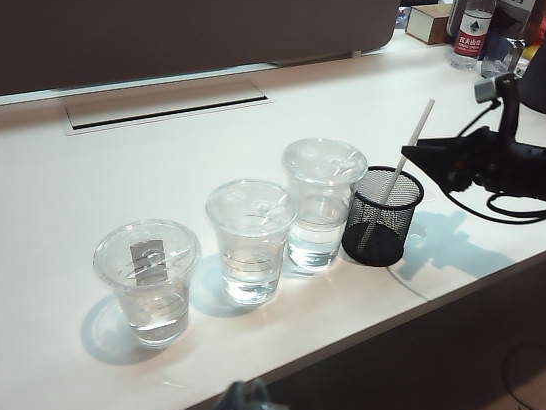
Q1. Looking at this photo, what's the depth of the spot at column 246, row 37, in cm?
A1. The depth is 99.8cm.

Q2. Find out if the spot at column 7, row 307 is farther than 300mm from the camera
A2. yes

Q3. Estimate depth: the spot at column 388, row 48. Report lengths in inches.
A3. It's about 48.8in away.

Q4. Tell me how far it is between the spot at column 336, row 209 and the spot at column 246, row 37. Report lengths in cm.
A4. Roughly 62.7cm.

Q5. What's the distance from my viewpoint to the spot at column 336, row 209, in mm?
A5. Looks like 505mm.

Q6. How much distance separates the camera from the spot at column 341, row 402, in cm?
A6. 120.7cm from the camera.

